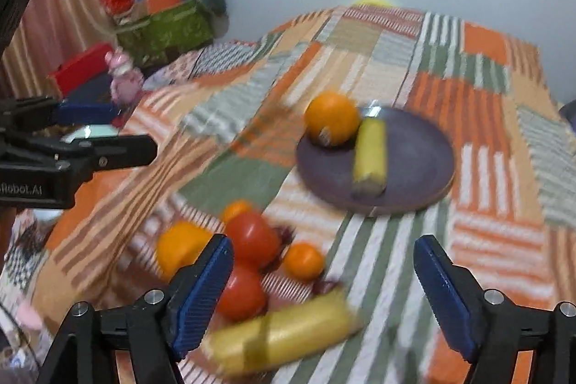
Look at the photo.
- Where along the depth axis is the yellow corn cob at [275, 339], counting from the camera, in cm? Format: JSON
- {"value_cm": 16.0}
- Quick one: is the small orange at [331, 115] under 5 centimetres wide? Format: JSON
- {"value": false}
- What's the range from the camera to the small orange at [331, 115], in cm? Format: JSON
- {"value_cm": 32.9}
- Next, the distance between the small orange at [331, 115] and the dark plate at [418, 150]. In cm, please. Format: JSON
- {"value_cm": 11.6}
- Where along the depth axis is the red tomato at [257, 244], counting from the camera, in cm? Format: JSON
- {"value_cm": 21.5}
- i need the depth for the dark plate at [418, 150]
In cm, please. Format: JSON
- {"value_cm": 33.8}
